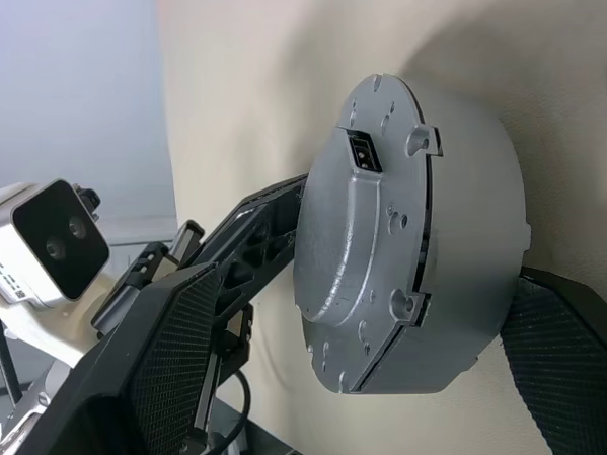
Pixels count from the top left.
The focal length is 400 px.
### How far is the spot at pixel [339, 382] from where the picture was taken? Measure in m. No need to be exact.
About 0.10 metres

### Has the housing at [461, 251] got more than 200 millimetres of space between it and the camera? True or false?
False

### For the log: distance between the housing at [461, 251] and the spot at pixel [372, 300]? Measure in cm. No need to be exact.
About 2 centimetres

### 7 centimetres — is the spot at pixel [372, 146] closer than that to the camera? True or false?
False

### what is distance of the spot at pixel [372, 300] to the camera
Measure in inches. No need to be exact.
About 3 inches

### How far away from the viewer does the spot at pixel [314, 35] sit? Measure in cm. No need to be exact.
About 19 centimetres

